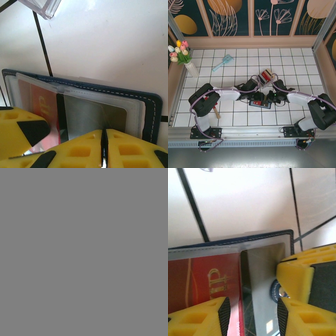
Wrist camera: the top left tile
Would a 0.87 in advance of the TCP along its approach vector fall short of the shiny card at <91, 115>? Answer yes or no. No
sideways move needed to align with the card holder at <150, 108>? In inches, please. right 1.0
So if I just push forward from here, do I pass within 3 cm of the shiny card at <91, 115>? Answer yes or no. Yes
